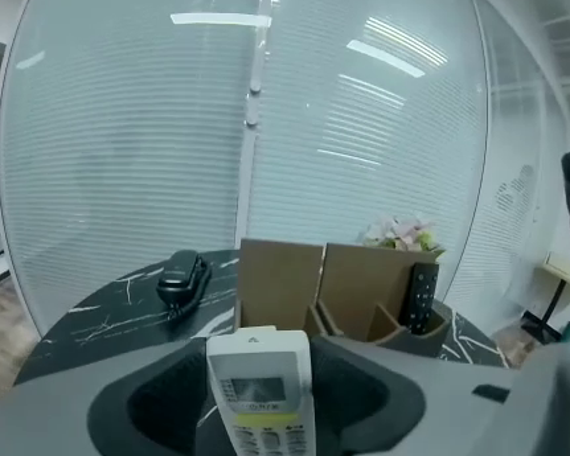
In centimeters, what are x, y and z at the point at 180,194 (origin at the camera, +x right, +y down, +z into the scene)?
(-31.9, -10.7, 56.1)

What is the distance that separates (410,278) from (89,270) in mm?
960

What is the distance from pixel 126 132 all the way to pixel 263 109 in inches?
16.88

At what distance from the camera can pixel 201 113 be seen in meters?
0.513

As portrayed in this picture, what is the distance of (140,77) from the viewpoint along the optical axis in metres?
0.437

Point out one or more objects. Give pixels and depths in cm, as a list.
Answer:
- remote [262,401]: 6.6 cm
- container [285,286]: 19.1 cm

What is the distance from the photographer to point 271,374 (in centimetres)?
6.6

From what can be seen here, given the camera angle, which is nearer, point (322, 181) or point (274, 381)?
point (274, 381)

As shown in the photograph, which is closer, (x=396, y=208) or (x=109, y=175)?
(x=109, y=175)

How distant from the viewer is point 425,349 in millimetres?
179

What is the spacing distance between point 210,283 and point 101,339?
0.226m

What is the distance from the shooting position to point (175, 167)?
0.537 m

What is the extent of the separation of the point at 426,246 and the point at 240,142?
0.539 metres

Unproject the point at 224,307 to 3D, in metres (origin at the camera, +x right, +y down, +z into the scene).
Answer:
(-0.104, 0.138, 0.316)

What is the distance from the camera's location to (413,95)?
0.626m

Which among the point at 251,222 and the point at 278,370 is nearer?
the point at 278,370

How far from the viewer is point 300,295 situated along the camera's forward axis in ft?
0.642

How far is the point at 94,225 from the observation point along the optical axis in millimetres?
511
